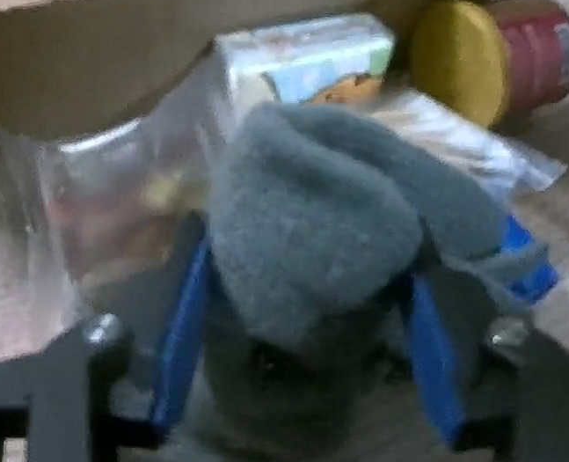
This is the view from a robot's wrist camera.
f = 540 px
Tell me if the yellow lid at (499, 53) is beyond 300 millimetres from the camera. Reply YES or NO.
NO.
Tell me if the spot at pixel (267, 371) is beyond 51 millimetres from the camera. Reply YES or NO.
YES.
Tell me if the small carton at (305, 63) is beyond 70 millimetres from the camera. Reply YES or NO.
YES.
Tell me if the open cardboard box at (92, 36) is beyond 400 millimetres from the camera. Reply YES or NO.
NO.
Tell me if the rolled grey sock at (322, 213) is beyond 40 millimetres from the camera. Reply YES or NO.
YES.
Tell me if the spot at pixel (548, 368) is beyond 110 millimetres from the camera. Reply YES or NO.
NO.
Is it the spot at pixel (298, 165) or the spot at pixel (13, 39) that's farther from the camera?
spot at pixel (13, 39)
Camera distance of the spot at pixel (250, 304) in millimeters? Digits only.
108
